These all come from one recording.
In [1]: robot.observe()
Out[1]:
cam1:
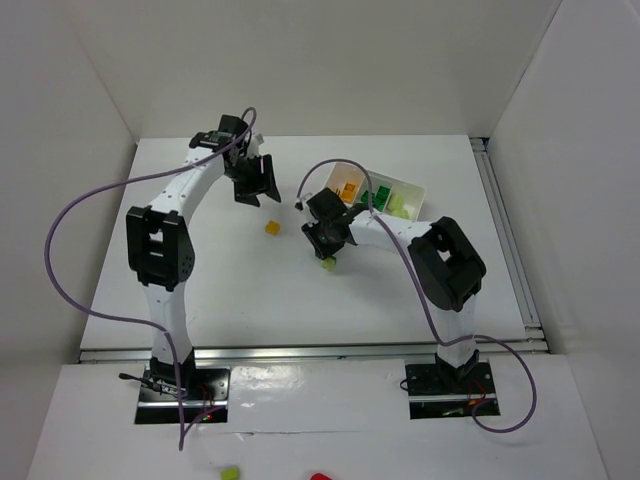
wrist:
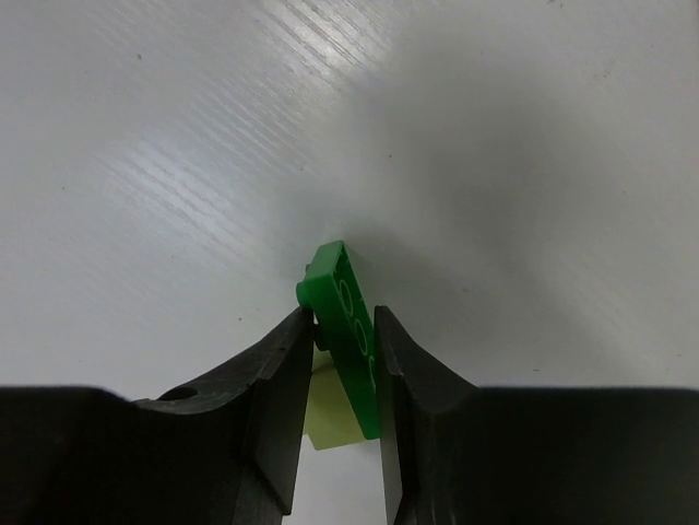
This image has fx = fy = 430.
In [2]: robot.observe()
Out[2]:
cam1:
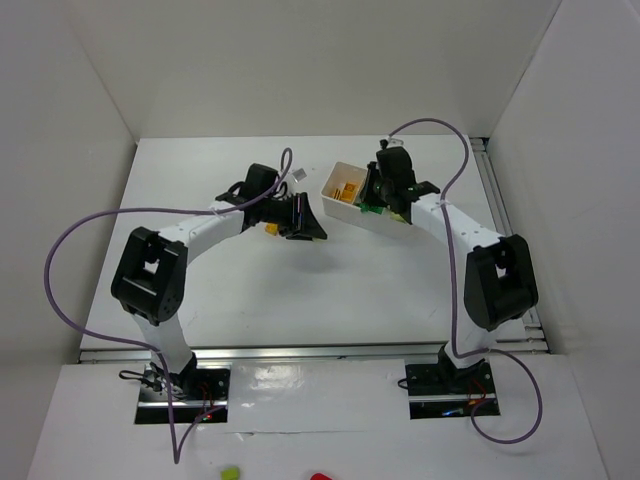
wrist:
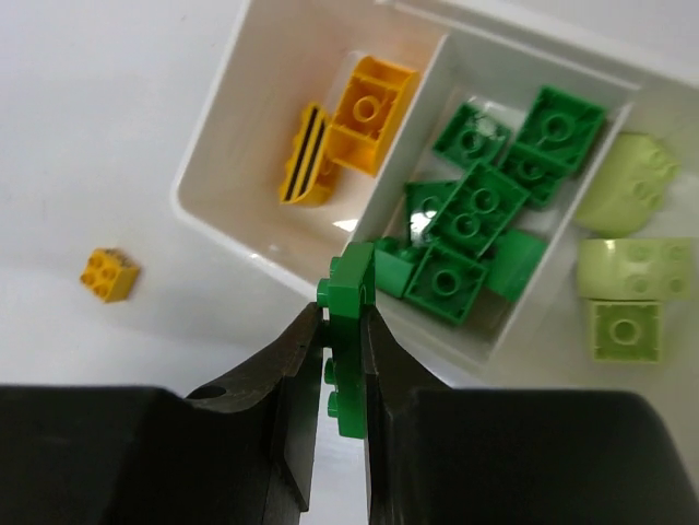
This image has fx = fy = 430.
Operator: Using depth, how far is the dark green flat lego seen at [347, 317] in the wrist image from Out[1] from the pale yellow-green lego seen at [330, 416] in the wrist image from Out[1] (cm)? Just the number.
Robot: 4.0
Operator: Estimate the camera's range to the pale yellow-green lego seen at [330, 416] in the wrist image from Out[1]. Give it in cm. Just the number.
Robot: 14.7
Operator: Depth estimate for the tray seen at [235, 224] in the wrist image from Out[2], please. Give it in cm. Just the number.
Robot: 22.7
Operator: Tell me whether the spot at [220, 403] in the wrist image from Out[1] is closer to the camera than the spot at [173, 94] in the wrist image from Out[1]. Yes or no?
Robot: Yes
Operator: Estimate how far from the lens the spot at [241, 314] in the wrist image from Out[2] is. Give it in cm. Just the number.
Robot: 31.6
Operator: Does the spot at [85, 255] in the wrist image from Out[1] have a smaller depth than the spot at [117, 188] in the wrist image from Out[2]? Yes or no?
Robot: Yes
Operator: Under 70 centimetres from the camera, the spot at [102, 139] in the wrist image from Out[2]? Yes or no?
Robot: Yes
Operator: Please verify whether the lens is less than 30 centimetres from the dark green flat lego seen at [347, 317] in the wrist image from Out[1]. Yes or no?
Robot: Yes
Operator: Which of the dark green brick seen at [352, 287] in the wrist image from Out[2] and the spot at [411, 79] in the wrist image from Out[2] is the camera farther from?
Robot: spot at [411, 79] in the wrist image from Out[2]
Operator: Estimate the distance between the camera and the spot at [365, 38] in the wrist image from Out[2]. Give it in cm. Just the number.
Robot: 23.9
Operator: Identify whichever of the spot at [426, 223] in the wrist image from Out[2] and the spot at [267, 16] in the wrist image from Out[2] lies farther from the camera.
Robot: spot at [426, 223] in the wrist image from Out[2]
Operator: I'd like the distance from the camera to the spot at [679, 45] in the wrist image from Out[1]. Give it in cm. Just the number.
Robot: 12.6
